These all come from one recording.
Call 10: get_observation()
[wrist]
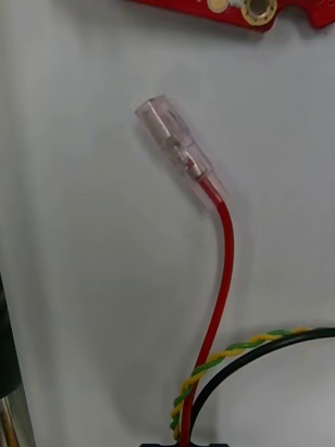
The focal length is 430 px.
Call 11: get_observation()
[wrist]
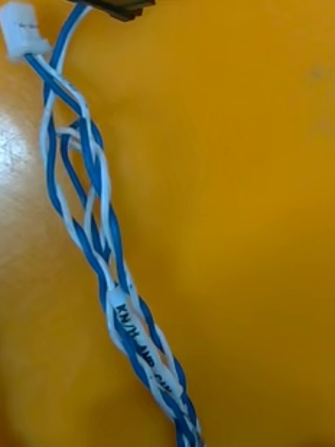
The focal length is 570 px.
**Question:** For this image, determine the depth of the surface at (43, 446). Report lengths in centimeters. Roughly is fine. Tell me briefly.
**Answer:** About 12 centimetres.

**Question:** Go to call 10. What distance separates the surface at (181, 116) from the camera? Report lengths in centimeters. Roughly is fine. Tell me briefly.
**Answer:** Its depth is about 8 centimetres.

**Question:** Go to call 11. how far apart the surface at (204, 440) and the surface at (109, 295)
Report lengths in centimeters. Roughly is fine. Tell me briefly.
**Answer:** About 4 centimetres.

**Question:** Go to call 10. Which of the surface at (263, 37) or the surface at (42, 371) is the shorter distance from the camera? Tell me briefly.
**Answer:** That would be the surface at (263, 37).

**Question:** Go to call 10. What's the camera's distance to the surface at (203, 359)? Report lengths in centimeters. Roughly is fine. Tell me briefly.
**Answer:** 10 centimetres, roughly.

